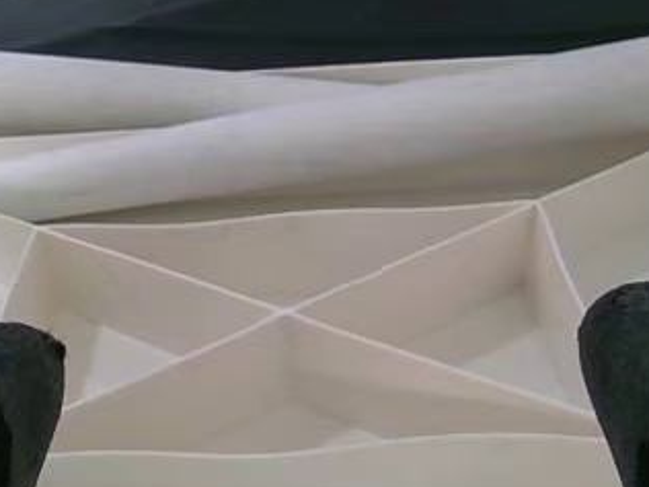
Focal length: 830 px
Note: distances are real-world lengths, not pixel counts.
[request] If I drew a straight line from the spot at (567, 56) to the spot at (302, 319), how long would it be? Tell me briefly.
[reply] 12.5 cm or so.
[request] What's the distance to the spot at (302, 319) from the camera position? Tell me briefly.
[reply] I'd say 20.6 cm.
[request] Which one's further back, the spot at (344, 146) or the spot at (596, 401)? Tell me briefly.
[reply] The spot at (344, 146) lies farther out.
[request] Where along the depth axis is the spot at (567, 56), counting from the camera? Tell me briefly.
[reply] Around 26.3 cm.
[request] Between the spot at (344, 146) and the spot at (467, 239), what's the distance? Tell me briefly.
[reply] Approximately 4.8 cm.
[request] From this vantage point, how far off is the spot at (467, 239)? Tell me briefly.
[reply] Estimated at 23.7 cm.
